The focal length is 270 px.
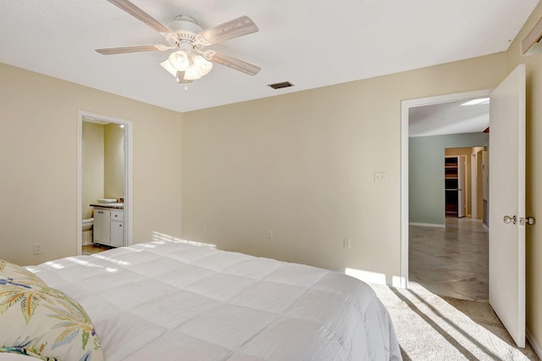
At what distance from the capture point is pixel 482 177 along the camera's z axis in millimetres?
8273

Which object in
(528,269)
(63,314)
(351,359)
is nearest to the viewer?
(63,314)

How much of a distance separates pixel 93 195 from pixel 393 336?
233 inches

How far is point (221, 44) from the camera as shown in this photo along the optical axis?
2572 millimetres

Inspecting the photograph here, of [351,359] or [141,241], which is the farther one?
[141,241]

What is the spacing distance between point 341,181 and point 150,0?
2.74 metres

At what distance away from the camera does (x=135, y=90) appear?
3.86 m

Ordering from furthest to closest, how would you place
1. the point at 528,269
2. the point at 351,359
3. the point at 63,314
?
the point at 528,269 → the point at 351,359 → the point at 63,314

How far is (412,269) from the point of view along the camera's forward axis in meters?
3.79

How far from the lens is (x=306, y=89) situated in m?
3.79

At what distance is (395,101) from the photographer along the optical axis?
3234 mm

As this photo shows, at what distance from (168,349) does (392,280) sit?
2.90m

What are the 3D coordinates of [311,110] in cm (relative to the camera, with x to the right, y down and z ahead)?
(56, -97, 378)

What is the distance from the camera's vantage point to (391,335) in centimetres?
171

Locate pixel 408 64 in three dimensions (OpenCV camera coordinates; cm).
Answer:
(152, -128, 300)

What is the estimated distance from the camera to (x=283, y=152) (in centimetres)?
402

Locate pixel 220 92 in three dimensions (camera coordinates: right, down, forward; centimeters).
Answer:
(-73, -128, 396)

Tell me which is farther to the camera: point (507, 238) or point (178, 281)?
point (507, 238)

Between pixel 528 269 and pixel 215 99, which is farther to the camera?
pixel 215 99

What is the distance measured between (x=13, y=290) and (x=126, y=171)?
12.1ft

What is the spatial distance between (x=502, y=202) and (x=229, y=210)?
348cm

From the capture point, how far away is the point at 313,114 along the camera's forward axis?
3.77m

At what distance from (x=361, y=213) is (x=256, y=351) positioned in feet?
8.90
